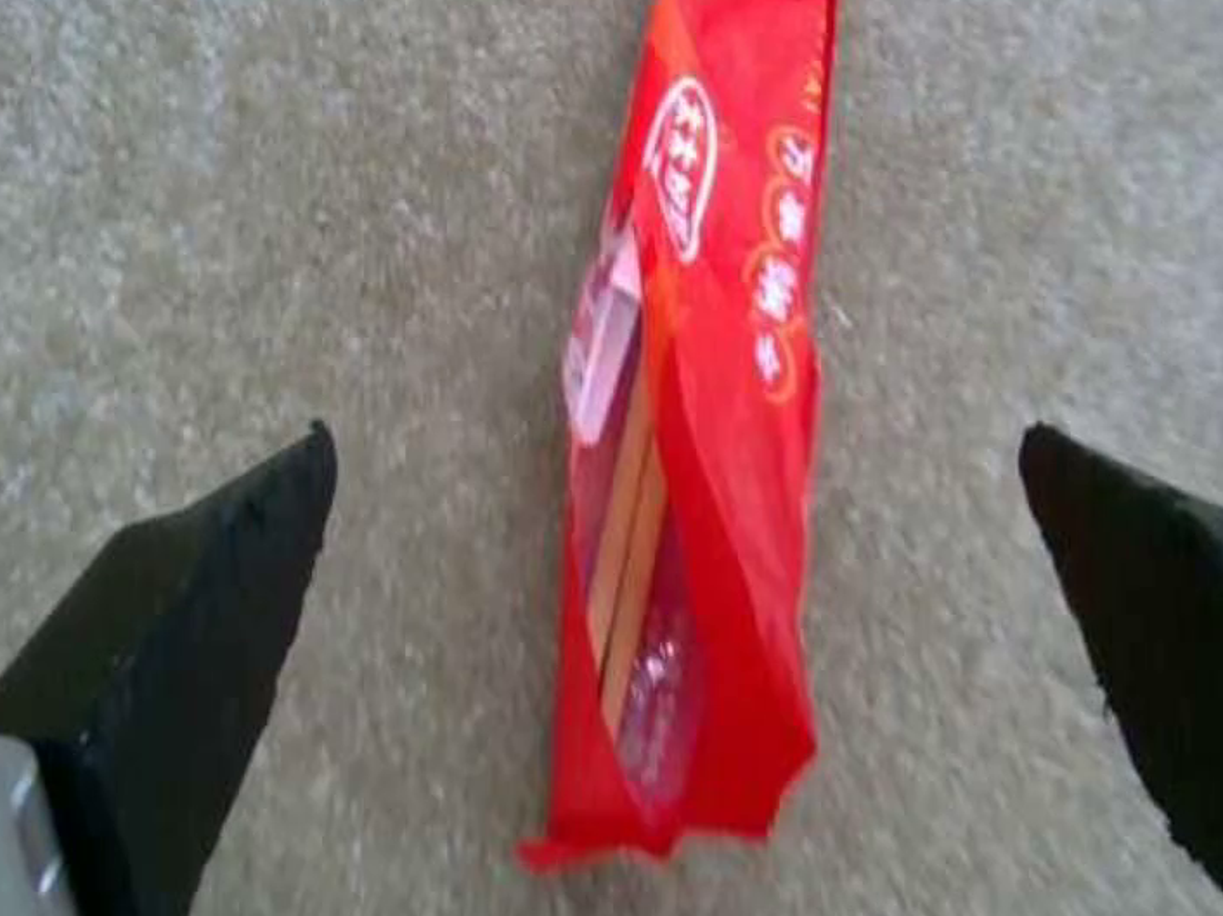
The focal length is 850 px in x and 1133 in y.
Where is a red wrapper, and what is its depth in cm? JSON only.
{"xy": [702, 412], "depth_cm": 16.3}
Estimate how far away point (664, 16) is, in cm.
20.8
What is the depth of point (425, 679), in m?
0.179
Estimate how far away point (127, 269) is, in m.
0.192
